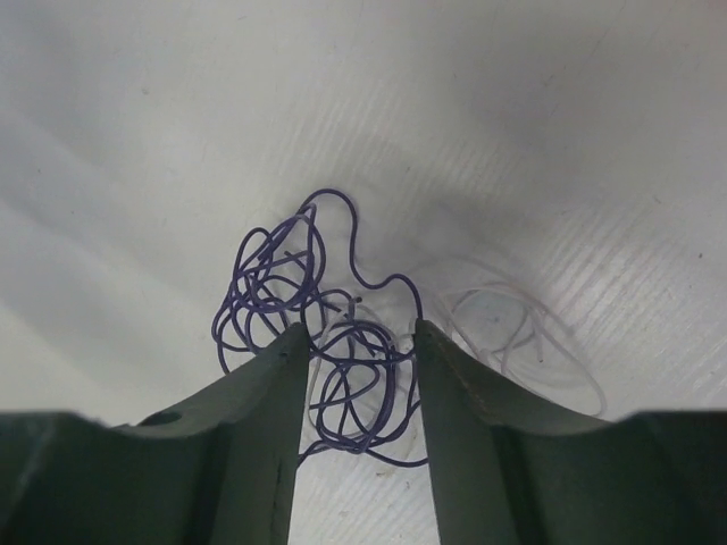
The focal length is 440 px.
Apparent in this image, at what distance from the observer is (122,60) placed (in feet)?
0.665

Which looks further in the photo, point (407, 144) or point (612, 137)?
point (407, 144)

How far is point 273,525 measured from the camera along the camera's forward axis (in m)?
0.092

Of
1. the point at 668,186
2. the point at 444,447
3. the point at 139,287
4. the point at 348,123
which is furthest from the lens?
the point at 139,287

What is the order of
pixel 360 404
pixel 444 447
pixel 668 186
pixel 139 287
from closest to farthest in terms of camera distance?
pixel 444 447 < pixel 668 186 < pixel 360 404 < pixel 139 287

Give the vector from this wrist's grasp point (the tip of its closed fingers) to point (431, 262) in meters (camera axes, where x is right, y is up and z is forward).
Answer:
(0.028, 0.024, 0.030)

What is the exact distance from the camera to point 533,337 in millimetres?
173

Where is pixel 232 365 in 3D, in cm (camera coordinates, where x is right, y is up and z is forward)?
(-6.6, -4.3, 22.2)

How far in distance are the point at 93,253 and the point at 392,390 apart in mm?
173

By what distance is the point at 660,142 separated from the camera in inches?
5.76

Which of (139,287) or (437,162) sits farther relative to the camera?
(139,287)

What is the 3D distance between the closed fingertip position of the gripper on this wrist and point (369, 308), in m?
0.043

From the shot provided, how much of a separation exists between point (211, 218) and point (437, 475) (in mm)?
153

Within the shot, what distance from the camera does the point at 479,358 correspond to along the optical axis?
0.182 meters

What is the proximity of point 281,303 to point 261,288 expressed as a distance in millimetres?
13

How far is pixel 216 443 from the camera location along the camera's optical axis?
2.32 inches

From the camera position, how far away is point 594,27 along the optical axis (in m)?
0.145

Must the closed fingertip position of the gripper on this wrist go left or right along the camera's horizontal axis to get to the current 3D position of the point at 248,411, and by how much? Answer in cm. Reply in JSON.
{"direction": "left", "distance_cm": 1.9}

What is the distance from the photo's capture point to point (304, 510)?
22.7 cm

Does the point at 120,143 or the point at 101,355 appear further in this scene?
the point at 101,355

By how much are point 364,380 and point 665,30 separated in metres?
0.169

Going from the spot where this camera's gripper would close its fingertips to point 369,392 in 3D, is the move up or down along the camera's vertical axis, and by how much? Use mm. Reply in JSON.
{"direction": "down", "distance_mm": 34}

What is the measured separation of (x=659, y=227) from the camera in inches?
5.97

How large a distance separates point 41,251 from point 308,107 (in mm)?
179

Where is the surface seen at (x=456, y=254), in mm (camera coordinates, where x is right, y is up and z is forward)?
(36, 9, 175)

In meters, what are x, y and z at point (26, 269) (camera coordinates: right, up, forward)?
(-0.195, 0.005, 0.252)
